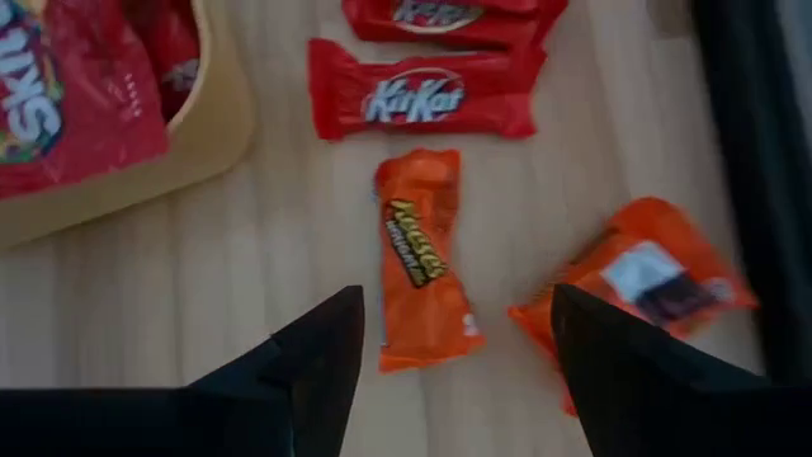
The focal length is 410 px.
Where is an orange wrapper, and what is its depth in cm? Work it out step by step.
Location: (433, 331)
Endpoints: (427, 151), (432, 363)
Span in the image = √((432 − 427)² + (363 − 151)²) = 212 px
Real span ≈ 7.8 cm
Depth = focal length × real span / span in the image = 410 × 7.8 / 212 = 15.1 cm
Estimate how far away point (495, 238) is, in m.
0.166
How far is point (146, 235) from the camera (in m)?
0.170
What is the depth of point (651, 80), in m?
0.172
